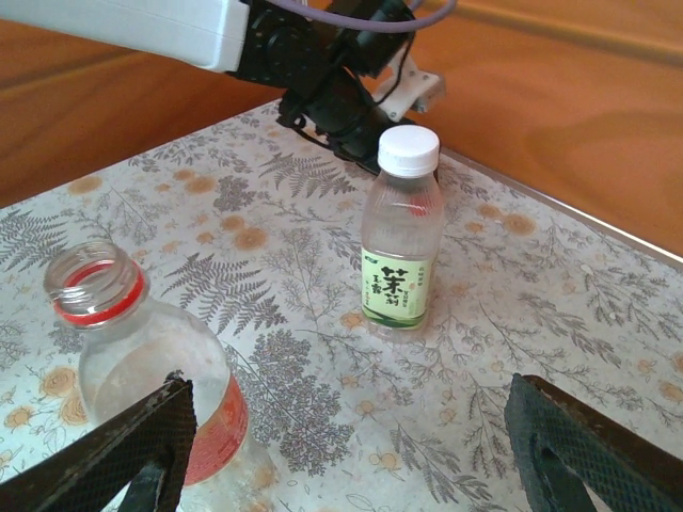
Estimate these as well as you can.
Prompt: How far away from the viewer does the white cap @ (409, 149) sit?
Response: About 26.4 centimeters from the camera.

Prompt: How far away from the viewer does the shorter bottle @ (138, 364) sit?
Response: About 15.7 centimeters from the camera.

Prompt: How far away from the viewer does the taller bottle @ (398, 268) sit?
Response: About 31.9 centimeters from the camera.

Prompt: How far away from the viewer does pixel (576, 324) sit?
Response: About 40.5 centimeters from the camera.

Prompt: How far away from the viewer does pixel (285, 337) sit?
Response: About 40.7 centimeters from the camera.

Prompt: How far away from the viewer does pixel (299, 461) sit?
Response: About 32.5 centimeters from the camera.

